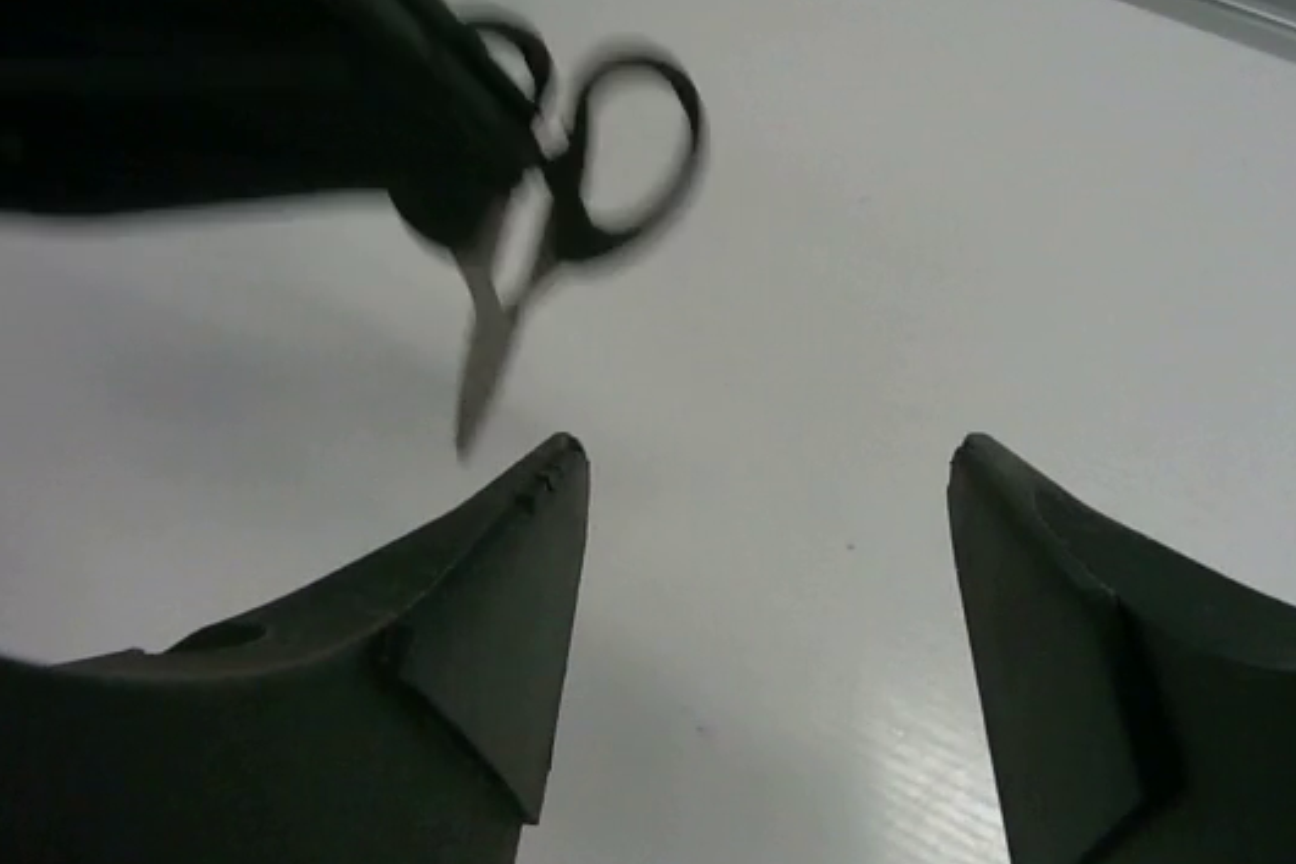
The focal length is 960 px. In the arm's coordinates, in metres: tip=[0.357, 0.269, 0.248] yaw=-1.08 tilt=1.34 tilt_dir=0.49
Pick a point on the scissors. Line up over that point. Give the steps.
Scissors: pixel (569, 237)
Where the gripper would land: (801, 685)
Error right in the picture ≈ -0.038 m
Error up in the picture ≈ 0.050 m
Picture right, in the arm's axes = (cos(yaw), sin(yaw)) = (cos(-1.08), sin(-1.08)) = (0.471, -0.882)
Picture up, in the arm's axes = (-sin(yaw), cos(yaw)) = (0.882, 0.471)
Move = error right · picture right + error up · picture up = -0.038 · (0.471, -0.882) + 0.050 · (0.882, 0.471) = (0.026, 0.057) m
Target = tip + move = (0.357, 0.269) + (0.026, 0.057) = (0.383, 0.326) m
Distance to move = √(0.026² + 0.057²) = 0.063 m
Lined up before moving (within 0.02 m)? 0.063 ≥ 0.02, so no
